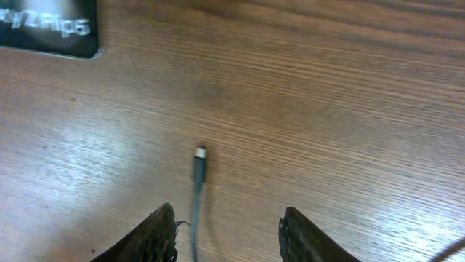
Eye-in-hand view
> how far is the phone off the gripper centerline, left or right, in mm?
Seen from the wrist camera, the phone is offset from the fingertips by 144 mm left.
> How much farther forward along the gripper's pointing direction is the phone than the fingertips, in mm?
Projected onto the approach axis, the distance from the fingertips to the phone comes to 131 mm.
